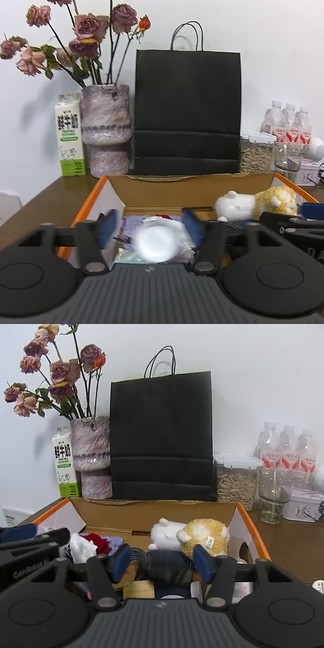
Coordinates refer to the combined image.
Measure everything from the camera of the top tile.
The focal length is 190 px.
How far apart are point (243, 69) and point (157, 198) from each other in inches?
18.23

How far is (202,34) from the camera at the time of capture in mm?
454

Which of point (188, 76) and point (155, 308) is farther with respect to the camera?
point (188, 76)

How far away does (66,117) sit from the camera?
0.450 m

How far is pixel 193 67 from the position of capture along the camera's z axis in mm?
396

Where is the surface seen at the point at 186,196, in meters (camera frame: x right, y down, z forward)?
(0.045, 0.062, 0.332)

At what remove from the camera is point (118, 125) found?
0.442 metres

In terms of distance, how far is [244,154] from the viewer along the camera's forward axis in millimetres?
447

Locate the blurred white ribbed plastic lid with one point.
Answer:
(156, 243)

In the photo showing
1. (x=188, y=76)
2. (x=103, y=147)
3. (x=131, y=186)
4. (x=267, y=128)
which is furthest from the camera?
(x=267, y=128)

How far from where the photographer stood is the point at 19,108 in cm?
54.2

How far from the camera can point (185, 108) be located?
16.63 inches

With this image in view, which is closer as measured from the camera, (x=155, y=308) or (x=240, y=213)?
(x=155, y=308)

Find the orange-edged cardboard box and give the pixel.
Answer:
(192,190)

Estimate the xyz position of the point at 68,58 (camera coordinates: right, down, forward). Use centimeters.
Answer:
(-24.3, -27.8, 39.3)

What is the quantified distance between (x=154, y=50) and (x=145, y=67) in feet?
0.169

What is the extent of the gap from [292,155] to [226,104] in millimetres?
269

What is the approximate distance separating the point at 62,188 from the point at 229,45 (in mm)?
627

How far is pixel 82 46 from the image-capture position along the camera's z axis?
0.985ft
